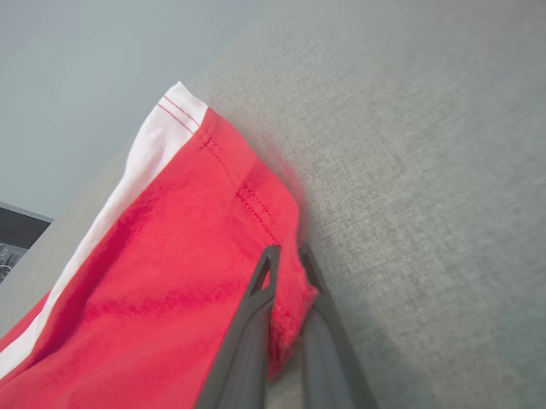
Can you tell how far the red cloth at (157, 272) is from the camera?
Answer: about 15 centimetres
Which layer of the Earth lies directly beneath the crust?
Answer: The mantle lies directly beneath the Earth's crust.
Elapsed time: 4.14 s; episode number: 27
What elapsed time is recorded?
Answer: The recorded elapsed time is 4.14 s.
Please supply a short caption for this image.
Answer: Gripper pinching red and white fabric
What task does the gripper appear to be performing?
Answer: The gripper appears to be grasping or handling a piece of fabric.
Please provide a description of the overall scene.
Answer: A red piece of fabric with a white band along one edge lies on a plain grey surface. Dark gripper fingers reach in from the bottom of the view and hold a fold of the fabric. A small dark area is visible at the left edge.
